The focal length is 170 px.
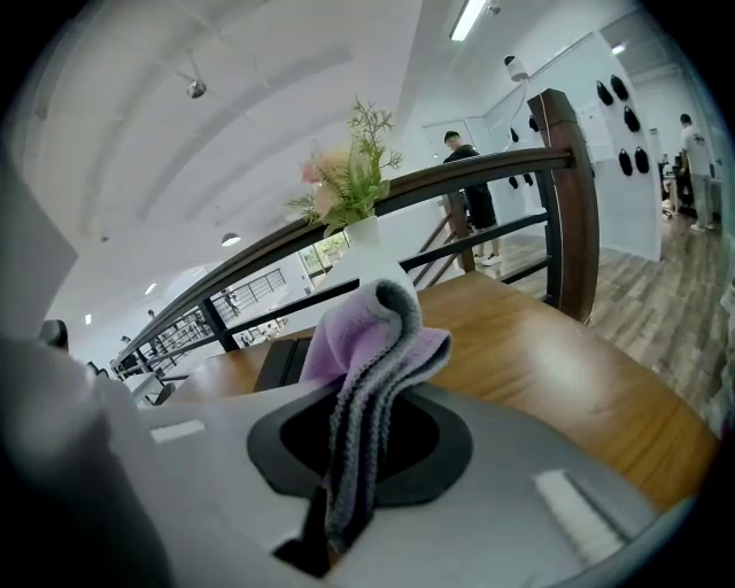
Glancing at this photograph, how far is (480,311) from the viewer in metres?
0.299

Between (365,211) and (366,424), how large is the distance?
26.8 centimetres

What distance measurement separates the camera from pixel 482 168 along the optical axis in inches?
16.72

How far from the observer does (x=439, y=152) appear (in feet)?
8.819

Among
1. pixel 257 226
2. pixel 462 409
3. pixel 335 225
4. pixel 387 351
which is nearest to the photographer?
pixel 462 409

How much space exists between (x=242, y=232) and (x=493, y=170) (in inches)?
283.44

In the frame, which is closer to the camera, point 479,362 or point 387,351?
point 387,351

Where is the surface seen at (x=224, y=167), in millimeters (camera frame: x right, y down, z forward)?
(-3457, -3072, 3037)

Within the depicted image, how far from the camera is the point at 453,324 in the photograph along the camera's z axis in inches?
11.77

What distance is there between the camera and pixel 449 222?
6.414ft

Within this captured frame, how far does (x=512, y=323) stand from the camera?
23.9cm

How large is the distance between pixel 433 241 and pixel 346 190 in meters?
2.087

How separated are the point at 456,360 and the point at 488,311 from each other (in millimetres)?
133

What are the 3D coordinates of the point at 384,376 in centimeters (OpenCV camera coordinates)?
(0.9, 4.1, 7.9)

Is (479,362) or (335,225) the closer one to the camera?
(479,362)

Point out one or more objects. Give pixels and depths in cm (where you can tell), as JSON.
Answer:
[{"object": "cloth", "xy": [369, 345]}, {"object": "telephone", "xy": [286, 358], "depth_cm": 20.1}]

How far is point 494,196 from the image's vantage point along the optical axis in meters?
3.198

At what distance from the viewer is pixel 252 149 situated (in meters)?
3.018
